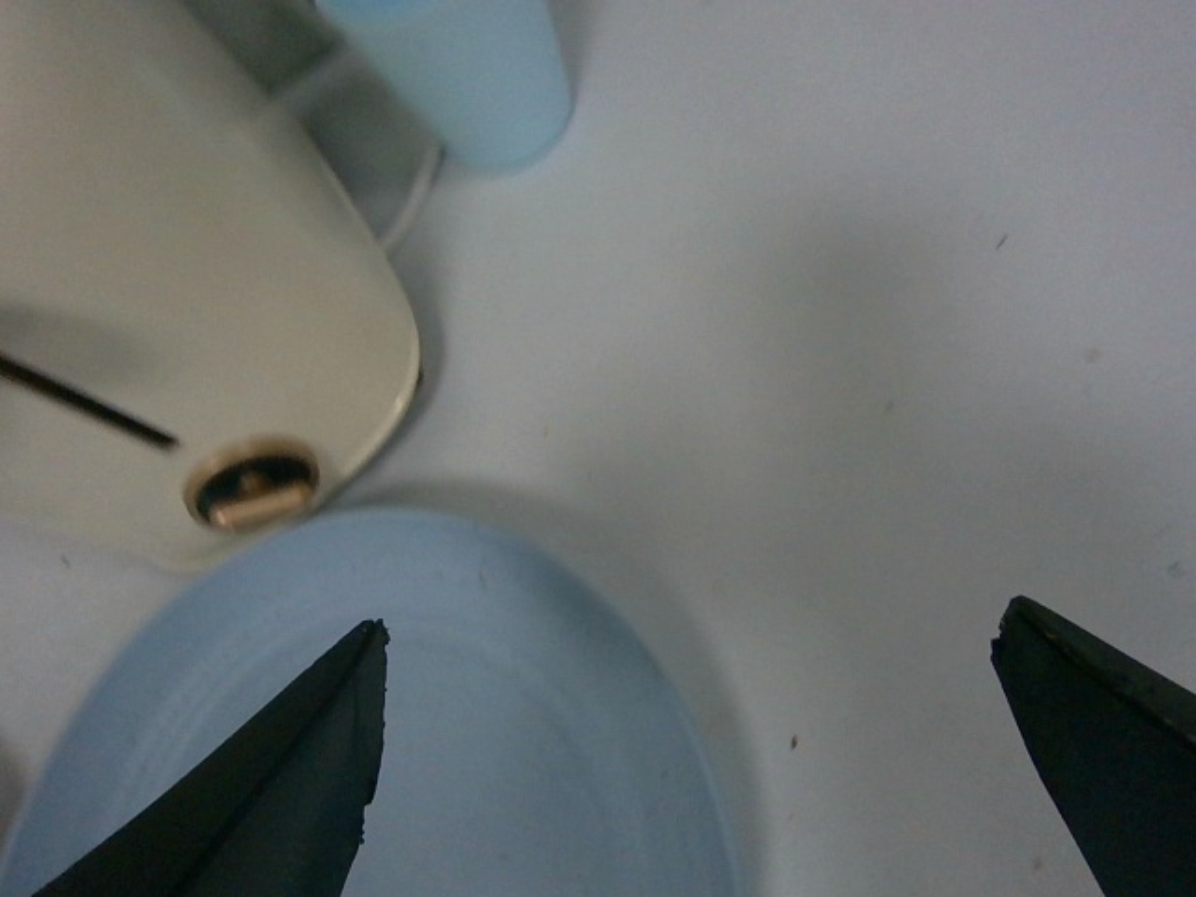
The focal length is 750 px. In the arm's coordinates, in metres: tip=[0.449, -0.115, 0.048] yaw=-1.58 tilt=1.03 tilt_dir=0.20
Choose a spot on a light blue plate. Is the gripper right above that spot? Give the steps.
Light blue plate: pixel (546, 767)
Where the gripper would land: (771, 733)
Offset right in the image ≈ -0.063 m
Offset up in the image ≈ -0.008 m
Image right, in the arm's axes = (cos(yaw), sin(yaw)) = (cos(-1.58), sin(-1.58)) = (-0.009, -1.000)
Image up, in the arm's axes = (-sin(yaw), cos(yaw)) = (1.000, -0.009)
Move = offset right × image right + offset up × image up = -0.063 × (-0.009, -1.000) + (-0.008) × (1.000, -0.009) = (-0.007, 0.063) m
Target = tip + move = (0.449, -0.115) + (-0.007, 0.063) = (0.442, -0.052) m
Distance to move = √((-0.007)² + 0.063²) = 0.063 m
Lined up (within 0.02 m)? 0.063 ≥ 0.02, so no
